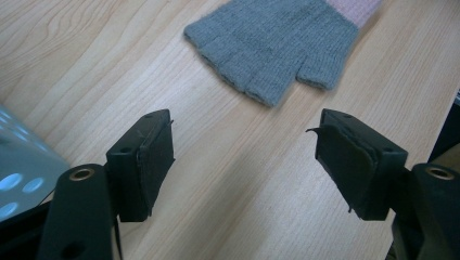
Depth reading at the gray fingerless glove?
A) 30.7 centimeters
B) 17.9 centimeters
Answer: B
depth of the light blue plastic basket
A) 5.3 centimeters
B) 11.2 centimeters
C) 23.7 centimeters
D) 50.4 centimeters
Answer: B
